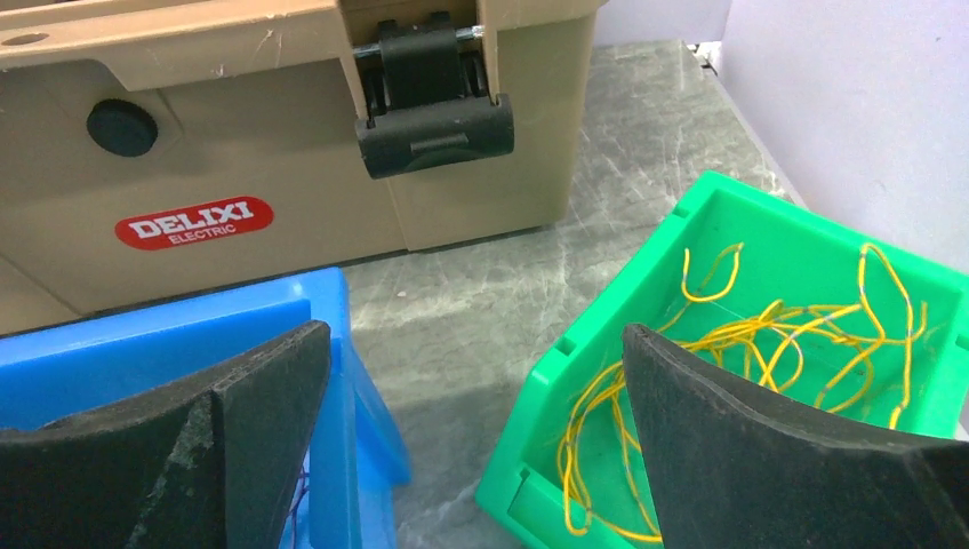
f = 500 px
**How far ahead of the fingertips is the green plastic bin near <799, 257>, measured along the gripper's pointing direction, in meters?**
I'd say 0.068 meters.

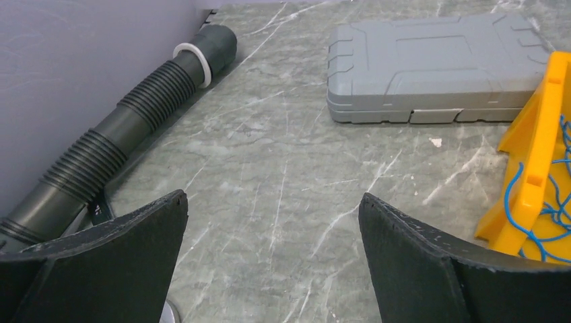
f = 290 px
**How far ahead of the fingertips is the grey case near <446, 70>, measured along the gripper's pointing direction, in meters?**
I'd say 0.149 meters.

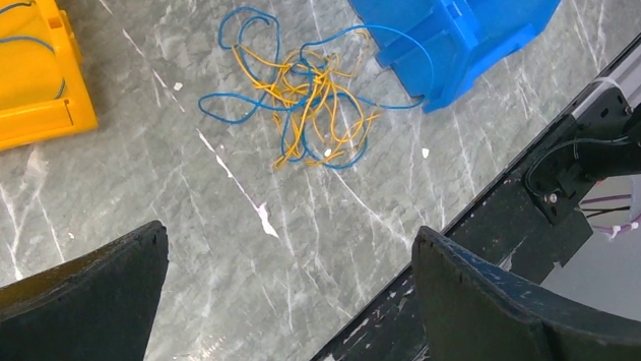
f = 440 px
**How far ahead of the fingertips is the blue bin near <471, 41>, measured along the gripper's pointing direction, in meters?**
I'd say 0.211 meters.

